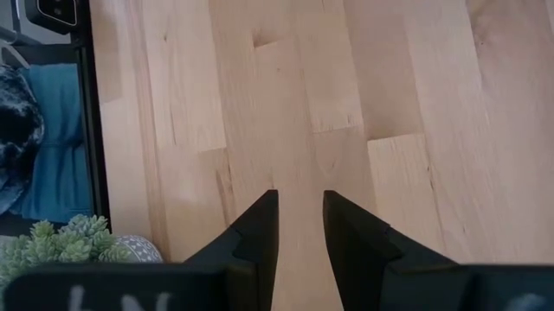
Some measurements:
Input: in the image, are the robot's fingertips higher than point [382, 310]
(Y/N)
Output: Y
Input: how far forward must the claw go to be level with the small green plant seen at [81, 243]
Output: 10.5 centimeters
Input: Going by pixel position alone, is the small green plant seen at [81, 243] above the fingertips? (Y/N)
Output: N
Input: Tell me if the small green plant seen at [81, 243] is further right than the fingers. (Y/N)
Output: N
